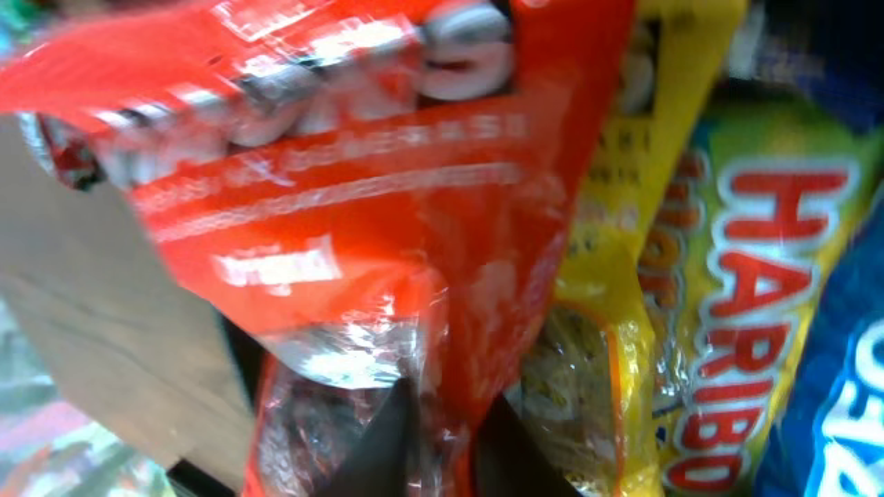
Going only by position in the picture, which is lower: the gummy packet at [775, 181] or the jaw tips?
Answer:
The jaw tips are lower in the picture.
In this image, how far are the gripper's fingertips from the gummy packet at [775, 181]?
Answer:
From the fingertips, the distance to the gummy packet at [775, 181] comes to 9.0 cm.
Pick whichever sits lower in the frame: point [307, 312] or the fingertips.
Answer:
In the frame, the fingertips appear lower than point [307, 312].
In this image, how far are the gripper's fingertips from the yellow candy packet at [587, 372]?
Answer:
From the fingertips, the distance to the yellow candy packet at [587, 372] comes to 3.8 cm.
